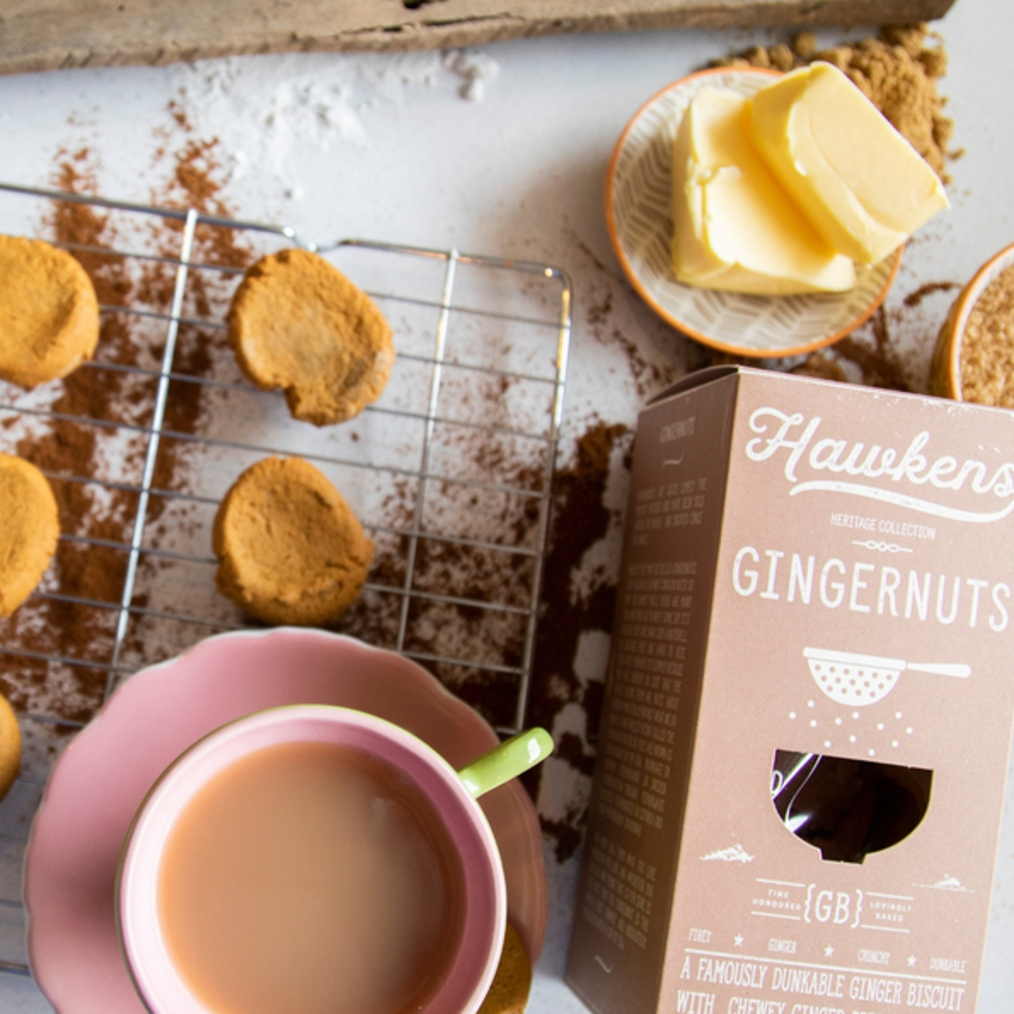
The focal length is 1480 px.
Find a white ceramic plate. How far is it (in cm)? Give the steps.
Pixel: (711, 304)
Opposite edges: (622, 133), (806, 351)
Span in pixels = √((806 − 622)² + (351 − 133)²) = 285 px
Physical span ≈ 9.3 cm
Distance = focal length × physical span ÷ span in pixels = 1480 × 9.3 ÷ 285 = 48.3 cm
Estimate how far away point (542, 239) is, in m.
0.493
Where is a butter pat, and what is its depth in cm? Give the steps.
Pixel: (844, 162)
Opposite edges: (772, 84), (909, 234)
Span in pixels = √((909 − 772)² + (234 − 84)²) = 203 px
Physical span ≈ 6.2 cm
Distance = focal length × physical span ÷ span in pixels = 1480 × 6.2 ÷ 203 = 45.2 cm
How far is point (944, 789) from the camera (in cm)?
36.0
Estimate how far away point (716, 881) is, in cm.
35.5
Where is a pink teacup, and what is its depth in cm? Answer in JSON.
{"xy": [452, 844], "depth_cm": 37.1}
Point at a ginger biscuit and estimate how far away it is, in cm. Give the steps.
Pixel: (311, 336)
Opposite edges: (251, 268), (368, 403)
Span in pixels = √((368 − 251)² + (403 − 268)²) = 179 px
Physical span ≈ 5.5 cm
Distance = focal length × physical span ÷ span in pixels = 1480 × 5.5 ÷ 179 = 45.5 cm
